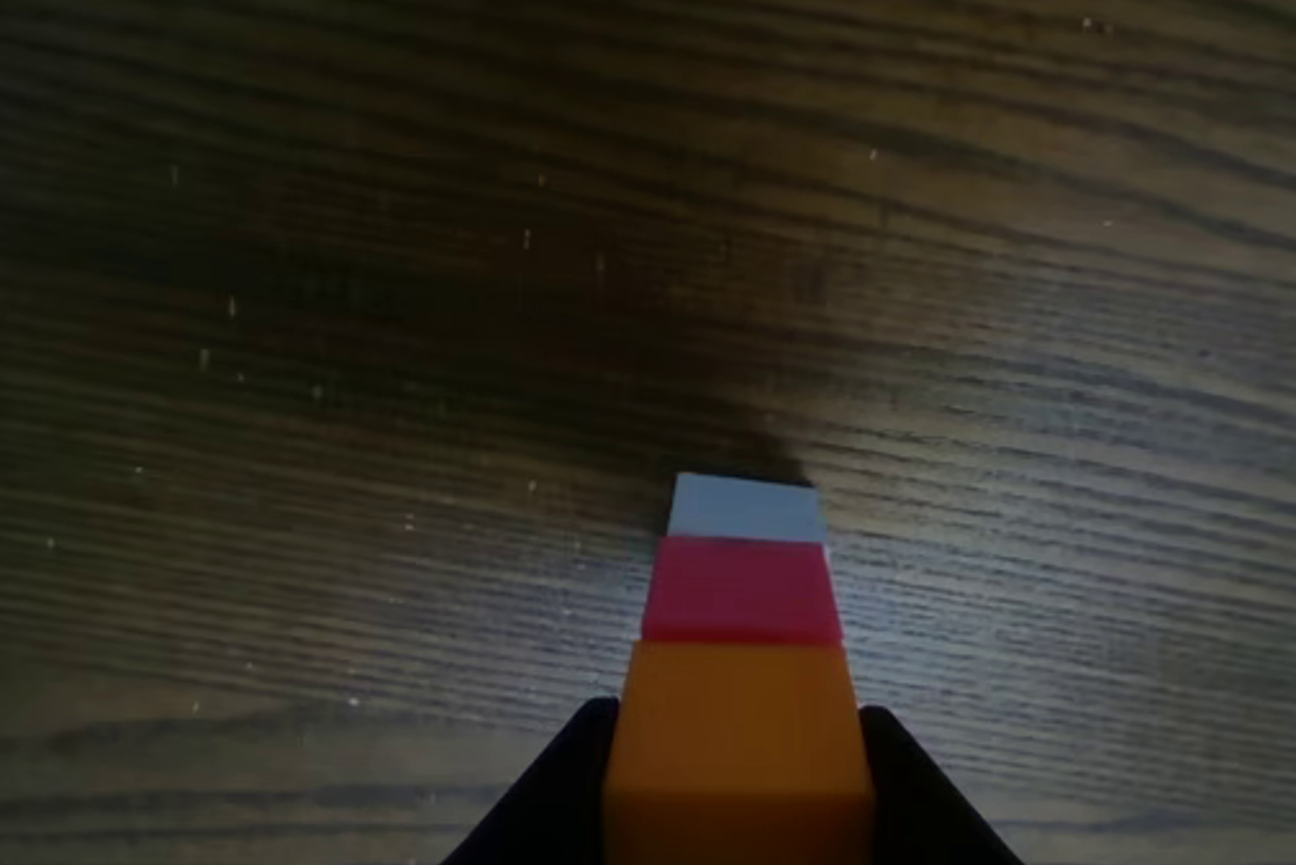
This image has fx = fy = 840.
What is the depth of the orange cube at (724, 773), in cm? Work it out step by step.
Physical span ≈ 2.5 cm
Endpoints: (609, 773), (868, 773)
Span in pixels = 868 - 609 = 259 px
Depth = focal length * physical span / span in pixels = 840 * 2.5 / 259 = 8.1 cm
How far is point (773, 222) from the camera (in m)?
0.141
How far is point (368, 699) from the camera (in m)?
0.168
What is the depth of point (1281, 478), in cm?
15.4
